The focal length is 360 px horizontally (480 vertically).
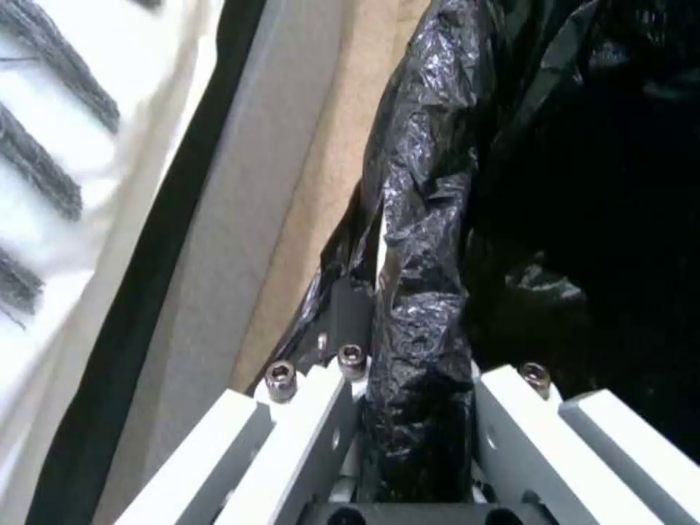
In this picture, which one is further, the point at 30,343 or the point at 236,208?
the point at 236,208

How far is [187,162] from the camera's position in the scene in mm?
398

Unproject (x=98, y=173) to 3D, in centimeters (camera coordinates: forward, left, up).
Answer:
(25.0, 18.0, 4.8)

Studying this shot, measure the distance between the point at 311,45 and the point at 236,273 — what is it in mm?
353

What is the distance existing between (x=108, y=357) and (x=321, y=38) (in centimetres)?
56.4

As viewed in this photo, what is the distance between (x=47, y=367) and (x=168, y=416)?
0.217m

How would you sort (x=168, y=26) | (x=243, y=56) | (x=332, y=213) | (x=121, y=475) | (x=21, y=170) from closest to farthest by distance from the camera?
1. (x=21, y=170)
2. (x=168, y=26)
3. (x=121, y=475)
4. (x=243, y=56)
5. (x=332, y=213)

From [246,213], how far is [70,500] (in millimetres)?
317

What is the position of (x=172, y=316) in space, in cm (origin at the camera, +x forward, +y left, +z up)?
(41.4, 21.0, -4.6)

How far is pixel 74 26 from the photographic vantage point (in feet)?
0.768

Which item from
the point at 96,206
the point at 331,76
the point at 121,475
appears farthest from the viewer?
the point at 331,76

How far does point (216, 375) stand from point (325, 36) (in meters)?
0.513

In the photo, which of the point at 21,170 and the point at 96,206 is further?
the point at 96,206

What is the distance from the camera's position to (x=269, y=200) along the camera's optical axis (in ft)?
1.867

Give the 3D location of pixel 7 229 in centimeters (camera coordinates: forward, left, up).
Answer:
(20.8, 20.2, 1.5)

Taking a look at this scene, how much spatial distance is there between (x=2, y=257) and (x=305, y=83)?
512 mm

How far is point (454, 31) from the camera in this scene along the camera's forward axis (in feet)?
0.400

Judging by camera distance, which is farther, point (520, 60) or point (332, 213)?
point (332, 213)

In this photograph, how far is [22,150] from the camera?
21.0 centimetres

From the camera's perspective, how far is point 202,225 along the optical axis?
44.0 centimetres

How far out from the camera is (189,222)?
1.356ft

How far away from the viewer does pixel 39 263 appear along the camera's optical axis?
22.2 centimetres

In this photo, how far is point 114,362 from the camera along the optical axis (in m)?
0.318
